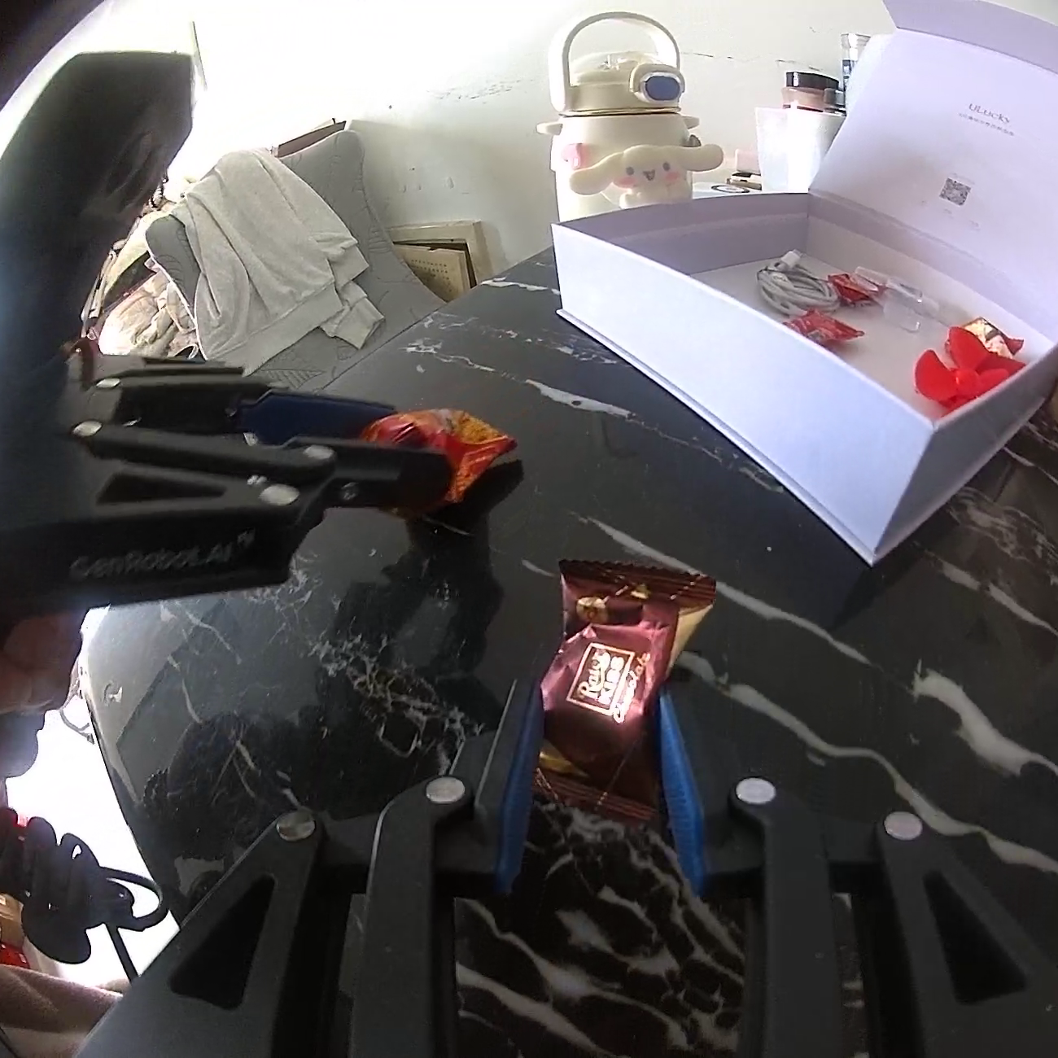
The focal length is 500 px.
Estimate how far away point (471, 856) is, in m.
0.07
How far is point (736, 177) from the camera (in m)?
0.42
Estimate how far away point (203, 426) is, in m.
0.12
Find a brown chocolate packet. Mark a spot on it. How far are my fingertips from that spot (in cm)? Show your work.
Where the fingertips would meet: at (599, 701), depth ≈ 12.9 cm
Brown chocolate packet: at (628, 618), depth ≈ 12.3 cm
Forward = object depth − fingertip depth = 12.3 − 12.9 = -0.6 cm
Right of the fingertips ≈ 0.7 cm
Down from the fingertips ≈ -2.3 cm
Total distance = √(forward² + right² + down²) = √((-0.6)² + 0.7² + (-2.3)²) = 2.5 cm
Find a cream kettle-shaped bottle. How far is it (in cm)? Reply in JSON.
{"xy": [623, 148], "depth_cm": 22.7}
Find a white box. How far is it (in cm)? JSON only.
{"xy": [691, 306], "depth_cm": 17.0}
